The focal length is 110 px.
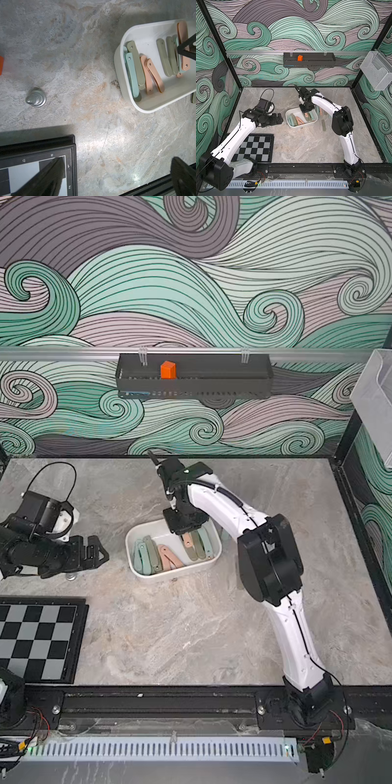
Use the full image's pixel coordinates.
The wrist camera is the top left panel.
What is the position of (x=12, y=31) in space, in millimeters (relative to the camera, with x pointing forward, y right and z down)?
(213, -141, -104)

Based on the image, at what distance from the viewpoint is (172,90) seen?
27.8 centimetres

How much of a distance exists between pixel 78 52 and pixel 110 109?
5.35 inches

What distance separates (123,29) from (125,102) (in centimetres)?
16.7

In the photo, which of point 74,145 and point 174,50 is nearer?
point 74,145

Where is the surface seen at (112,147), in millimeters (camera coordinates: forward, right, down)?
(272, 39, 117)

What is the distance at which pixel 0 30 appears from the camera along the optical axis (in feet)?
0.688

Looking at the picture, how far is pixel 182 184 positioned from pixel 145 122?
23.5 centimetres

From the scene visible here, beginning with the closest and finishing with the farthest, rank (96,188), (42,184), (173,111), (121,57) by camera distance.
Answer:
(42,184) < (121,57) < (96,188) < (173,111)

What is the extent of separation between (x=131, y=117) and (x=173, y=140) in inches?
7.11

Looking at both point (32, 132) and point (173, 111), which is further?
point (173, 111)

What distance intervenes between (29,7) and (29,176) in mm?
266

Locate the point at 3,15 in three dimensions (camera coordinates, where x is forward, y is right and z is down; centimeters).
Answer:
(20.9, -15.1, -12.5)

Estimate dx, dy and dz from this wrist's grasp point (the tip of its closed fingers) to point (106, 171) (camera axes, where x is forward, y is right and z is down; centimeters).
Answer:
(17.9, 0.7, 12.1)

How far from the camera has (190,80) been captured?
0.281 m

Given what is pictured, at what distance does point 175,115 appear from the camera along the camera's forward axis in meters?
0.317

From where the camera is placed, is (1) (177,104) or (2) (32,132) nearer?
(2) (32,132)

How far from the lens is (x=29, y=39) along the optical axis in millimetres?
219

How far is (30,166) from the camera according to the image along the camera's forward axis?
0.642 feet

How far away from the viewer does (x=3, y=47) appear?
0.695 feet

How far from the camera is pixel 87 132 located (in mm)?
254

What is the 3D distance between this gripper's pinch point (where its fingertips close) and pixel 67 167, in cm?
15.0

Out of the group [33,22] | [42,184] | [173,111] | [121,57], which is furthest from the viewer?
[173,111]

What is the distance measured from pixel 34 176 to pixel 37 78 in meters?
0.156

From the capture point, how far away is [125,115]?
0.899ft

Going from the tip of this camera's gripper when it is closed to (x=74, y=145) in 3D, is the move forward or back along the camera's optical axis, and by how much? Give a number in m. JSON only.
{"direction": "forward", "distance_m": 0.114}

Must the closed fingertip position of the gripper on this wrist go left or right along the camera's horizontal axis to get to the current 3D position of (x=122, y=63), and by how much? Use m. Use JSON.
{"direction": "right", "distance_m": 0.028}
